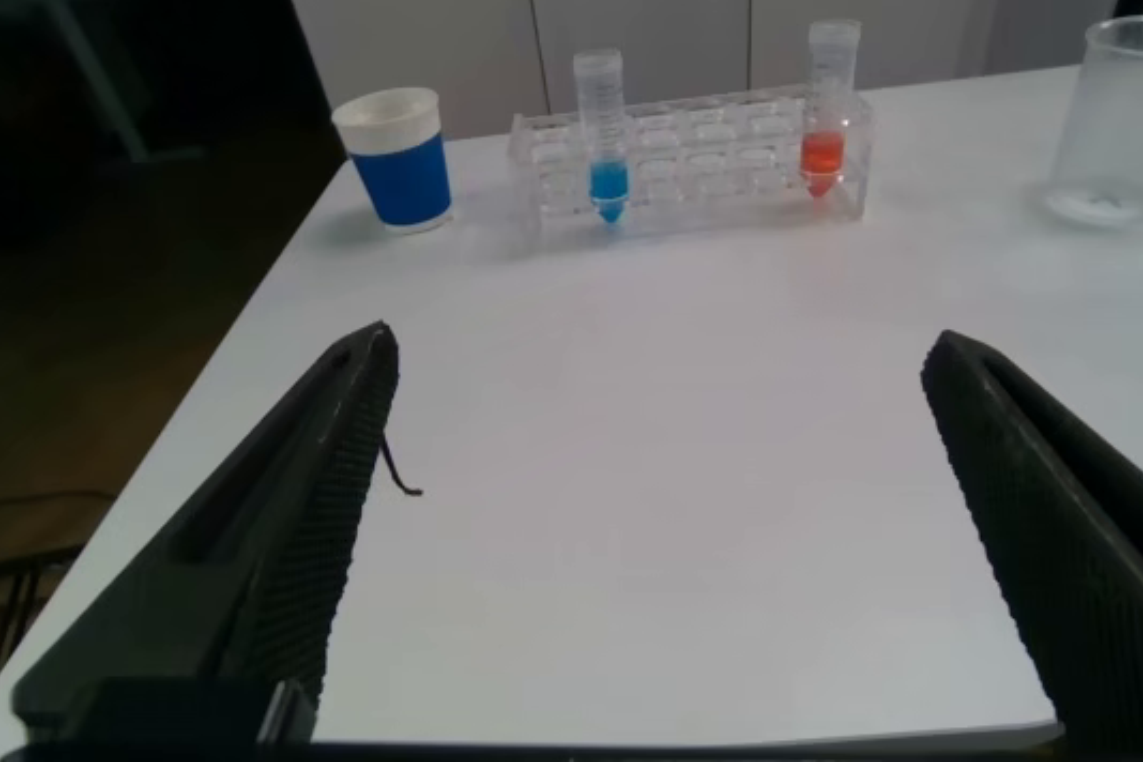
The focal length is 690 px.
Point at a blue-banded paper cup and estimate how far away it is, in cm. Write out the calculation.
Location: (409, 187)
Endpoints: (382, 90), (401, 232)
Span in the image = sqrt((401 - 382)**2 + (232 - 90)**2) = 143 px
Physical span ~ 10.9 cm
Depth = focal length * physical span / span in the image = 690 * 10.9 / 143 = 52.6 cm
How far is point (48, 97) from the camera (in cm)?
270.2
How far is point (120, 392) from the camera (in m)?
1.778
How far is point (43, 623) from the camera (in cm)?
29.9
